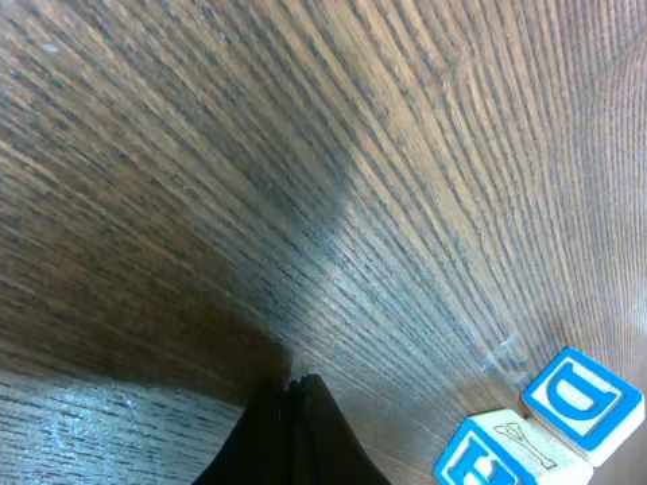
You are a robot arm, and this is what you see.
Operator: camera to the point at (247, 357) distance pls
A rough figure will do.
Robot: 3 in.
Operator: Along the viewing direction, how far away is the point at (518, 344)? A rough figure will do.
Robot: 6 in.
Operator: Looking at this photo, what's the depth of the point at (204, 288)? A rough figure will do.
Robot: 3 in.
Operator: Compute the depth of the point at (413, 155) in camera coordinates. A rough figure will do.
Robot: 3 in.
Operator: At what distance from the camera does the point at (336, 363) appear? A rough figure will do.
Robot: 4 in.
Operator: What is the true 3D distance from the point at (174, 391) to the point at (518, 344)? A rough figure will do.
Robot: 5 in.
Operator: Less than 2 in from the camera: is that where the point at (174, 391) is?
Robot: No.
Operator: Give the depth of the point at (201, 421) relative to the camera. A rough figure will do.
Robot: 3 in.
